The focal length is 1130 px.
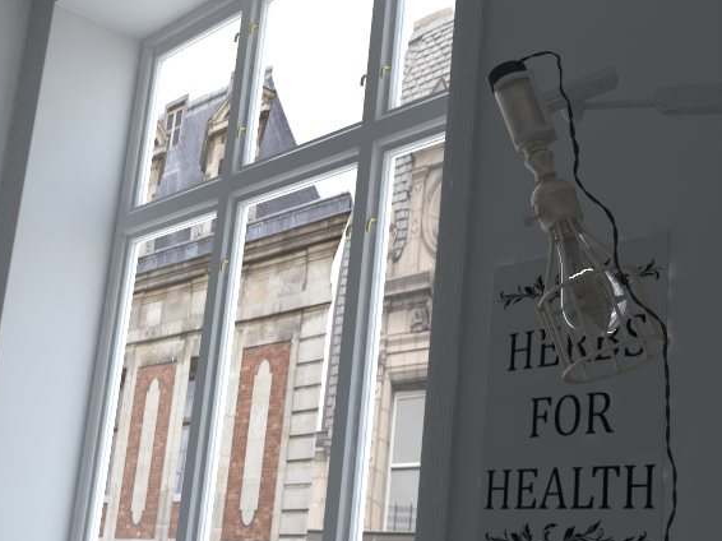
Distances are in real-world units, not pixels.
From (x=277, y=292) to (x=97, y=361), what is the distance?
0.81 metres

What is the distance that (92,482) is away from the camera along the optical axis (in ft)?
10.5

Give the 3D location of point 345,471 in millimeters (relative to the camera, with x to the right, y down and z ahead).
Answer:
(-33, 421, 2355)

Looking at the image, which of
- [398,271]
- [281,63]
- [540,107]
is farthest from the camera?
[281,63]

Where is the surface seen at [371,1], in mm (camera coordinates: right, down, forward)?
(27, -648, 2771)

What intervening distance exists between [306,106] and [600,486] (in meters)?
1.64

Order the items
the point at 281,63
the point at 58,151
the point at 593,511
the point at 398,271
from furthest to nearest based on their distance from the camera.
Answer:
the point at 58,151 > the point at 281,63 > the point at 398,271 > the point at 593,511

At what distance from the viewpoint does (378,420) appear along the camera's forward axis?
2.37 metres

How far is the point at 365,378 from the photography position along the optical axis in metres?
2.41

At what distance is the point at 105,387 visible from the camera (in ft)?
10.7

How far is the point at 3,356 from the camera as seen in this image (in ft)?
10.3

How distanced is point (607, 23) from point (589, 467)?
65 centimetres

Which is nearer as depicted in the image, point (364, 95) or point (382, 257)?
point (382, 257)

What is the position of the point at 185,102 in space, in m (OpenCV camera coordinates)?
(-0.51, -0.49, 3.37)

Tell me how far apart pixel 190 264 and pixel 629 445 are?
6.15 feet

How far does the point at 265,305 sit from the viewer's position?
2.79 m

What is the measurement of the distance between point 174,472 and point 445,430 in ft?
4.59

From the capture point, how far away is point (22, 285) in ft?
10.5

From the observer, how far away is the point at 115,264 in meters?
3.37

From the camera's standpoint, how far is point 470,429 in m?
1.67

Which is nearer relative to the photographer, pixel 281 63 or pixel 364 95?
pixel 364 95

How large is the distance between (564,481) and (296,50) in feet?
5.76
